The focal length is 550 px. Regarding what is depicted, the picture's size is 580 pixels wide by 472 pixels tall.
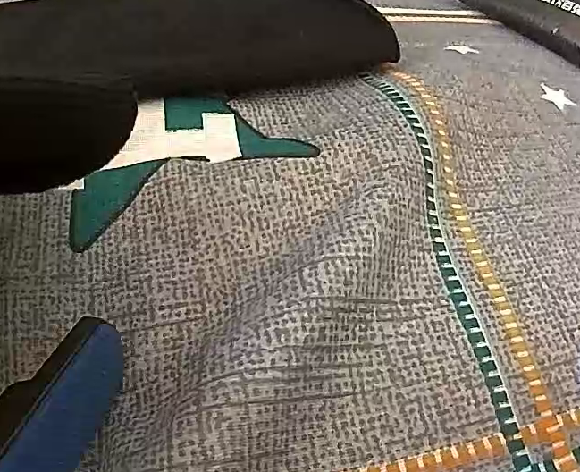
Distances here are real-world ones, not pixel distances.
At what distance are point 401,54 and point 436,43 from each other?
2.5cm

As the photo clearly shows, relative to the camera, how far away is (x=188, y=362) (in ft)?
0.38

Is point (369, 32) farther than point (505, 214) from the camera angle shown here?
Yes

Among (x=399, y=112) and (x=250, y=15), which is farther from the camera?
(x=250, y=15)

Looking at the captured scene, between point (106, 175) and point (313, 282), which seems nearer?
point (313, 282)

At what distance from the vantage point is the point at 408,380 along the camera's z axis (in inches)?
4.72

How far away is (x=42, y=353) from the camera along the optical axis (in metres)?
0.12

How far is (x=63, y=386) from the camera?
0.292ft

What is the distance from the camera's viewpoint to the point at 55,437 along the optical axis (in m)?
0.09

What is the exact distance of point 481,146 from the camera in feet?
0.57

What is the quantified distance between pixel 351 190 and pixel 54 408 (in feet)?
0.32

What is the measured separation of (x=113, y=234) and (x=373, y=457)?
8.3 centimetres

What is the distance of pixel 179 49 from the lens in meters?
0.18

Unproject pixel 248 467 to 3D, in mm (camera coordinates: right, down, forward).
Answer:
(-9, 46, 102)

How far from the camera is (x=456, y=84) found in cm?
19.5

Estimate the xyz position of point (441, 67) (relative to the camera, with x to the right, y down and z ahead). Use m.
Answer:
(0.059, -0.066, 0.202)

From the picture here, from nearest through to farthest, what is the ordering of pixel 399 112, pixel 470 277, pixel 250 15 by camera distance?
pixel 470 277 < pixel 399 112 < pixel 250 15

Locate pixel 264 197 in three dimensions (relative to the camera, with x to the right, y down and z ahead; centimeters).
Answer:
(-0.7, -1.0, 14.8)

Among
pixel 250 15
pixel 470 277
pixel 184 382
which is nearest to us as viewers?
pixel 184 382

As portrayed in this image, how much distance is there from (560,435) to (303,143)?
10.8cm

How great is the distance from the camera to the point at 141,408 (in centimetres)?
10.9

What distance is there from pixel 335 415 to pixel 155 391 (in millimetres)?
38

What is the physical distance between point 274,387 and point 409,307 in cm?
4.1
